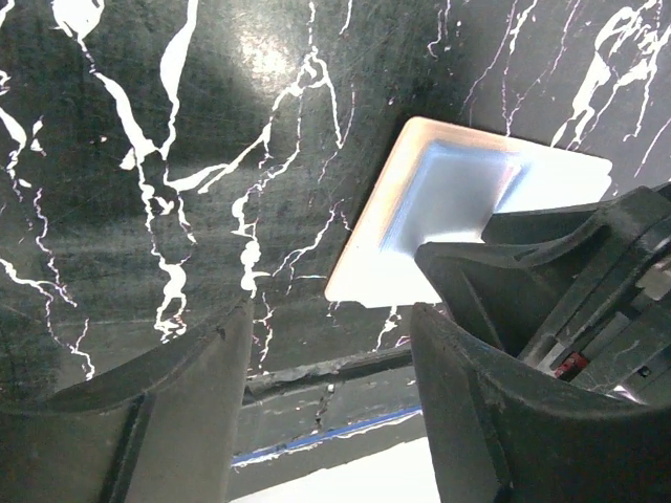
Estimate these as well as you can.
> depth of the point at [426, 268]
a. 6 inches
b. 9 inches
b. 9 inches
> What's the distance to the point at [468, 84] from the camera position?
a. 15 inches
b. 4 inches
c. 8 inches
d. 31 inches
c. 8 inches
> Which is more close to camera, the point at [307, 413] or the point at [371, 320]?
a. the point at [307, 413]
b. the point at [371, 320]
b. the point at [371, 320]
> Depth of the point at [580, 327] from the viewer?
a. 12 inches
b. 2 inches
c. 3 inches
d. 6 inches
d. 6 inches
